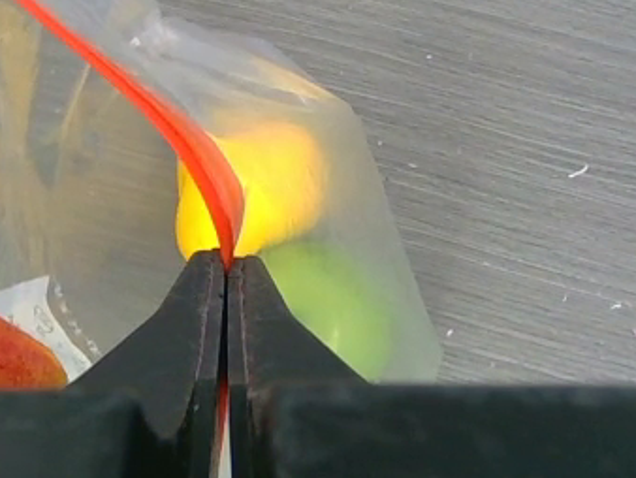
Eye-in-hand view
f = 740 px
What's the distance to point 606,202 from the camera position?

0.412 m, roughly.

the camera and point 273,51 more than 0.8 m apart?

no

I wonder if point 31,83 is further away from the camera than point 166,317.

yes

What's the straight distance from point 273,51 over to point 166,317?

Estimated: 0.335 m.

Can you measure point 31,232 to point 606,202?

The distance is about 0.313 m.

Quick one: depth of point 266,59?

Maybe 0.418 m.

